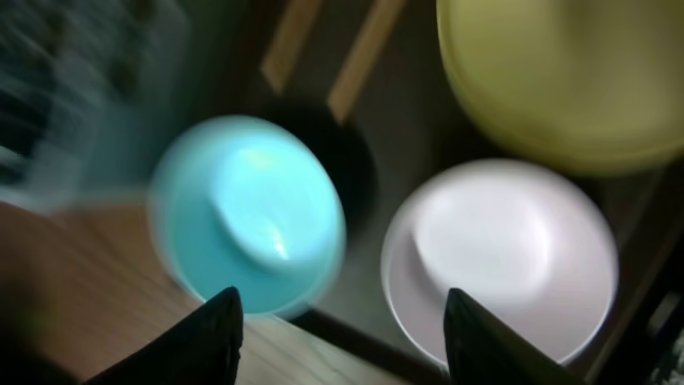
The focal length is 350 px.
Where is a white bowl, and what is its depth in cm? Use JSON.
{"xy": [499, 234], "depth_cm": 22.8}
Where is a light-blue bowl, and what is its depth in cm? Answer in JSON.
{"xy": [248, 217], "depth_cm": 26.1}
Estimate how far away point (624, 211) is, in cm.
21.9
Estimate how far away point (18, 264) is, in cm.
30.5
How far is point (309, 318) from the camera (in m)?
0.259
